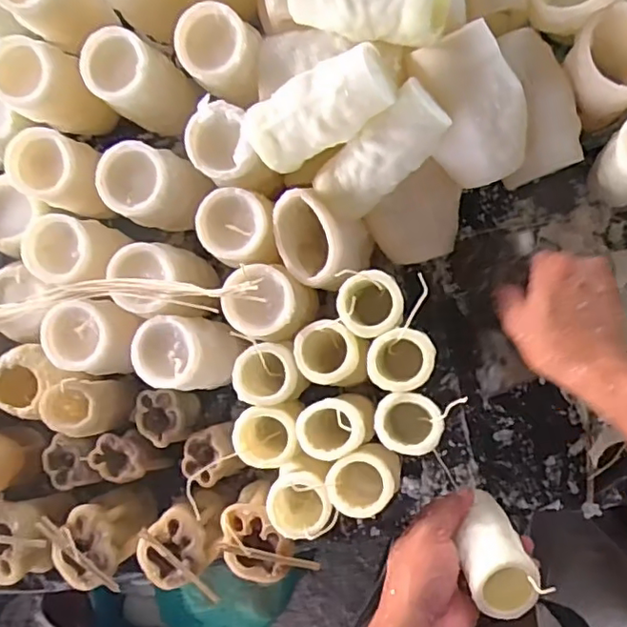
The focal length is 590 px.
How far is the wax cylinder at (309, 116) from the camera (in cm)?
44.5
